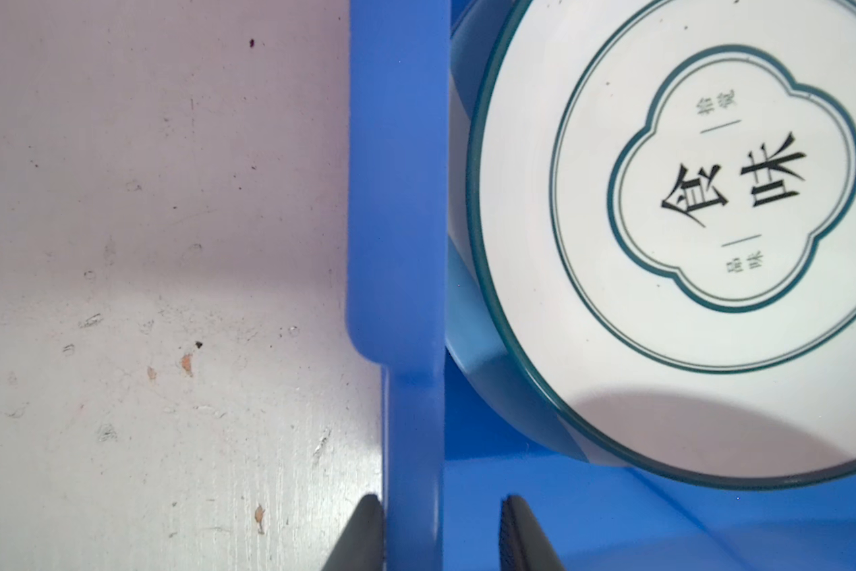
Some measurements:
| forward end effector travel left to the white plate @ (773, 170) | 0.105 meters |
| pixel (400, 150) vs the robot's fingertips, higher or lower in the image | higher |
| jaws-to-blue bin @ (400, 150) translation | 0.007 meters to the left, then 0.067 meters up, then 0.027 meters forward |
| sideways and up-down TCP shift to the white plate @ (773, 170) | 0.127 meters to the right, then 0.042 meters up |
